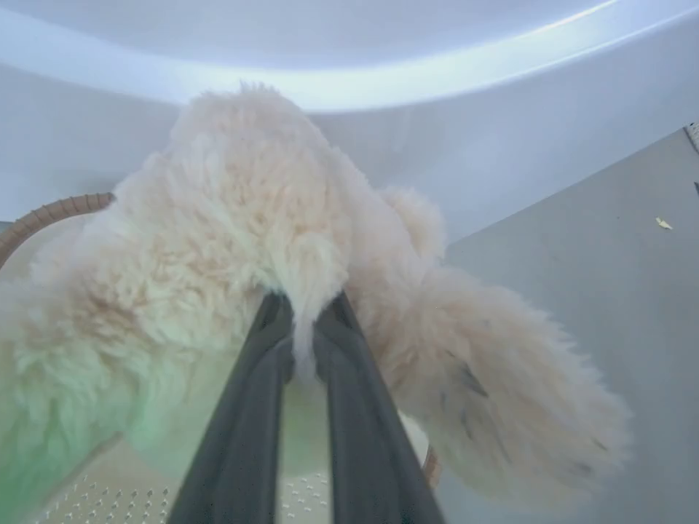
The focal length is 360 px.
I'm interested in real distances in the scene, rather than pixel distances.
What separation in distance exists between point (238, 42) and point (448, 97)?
0.351 feet

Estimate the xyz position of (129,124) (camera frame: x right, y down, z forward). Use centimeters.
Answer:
(-12.5, -7.8, 18.7)

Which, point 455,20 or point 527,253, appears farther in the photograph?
point 527,253

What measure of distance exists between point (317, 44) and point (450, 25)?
6.2 cm

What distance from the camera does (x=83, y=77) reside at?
0.155 meters

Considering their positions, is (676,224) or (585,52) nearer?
(585,52)

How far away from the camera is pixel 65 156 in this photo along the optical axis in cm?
21.1

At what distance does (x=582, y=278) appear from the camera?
60.5 cm

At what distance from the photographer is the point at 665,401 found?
598mm

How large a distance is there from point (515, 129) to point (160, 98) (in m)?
0.195

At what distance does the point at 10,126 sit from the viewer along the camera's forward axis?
0.181m

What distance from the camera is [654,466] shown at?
0.550m

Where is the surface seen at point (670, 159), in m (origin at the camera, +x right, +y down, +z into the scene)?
(0.731, -0.235, 0.837)

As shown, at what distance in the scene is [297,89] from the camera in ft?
0.588

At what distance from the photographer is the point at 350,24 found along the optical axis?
159 mm

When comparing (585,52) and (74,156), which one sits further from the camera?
(74,156)

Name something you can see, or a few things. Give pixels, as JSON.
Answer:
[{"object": "plush", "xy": [234, 248]}]

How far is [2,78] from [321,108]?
158mm
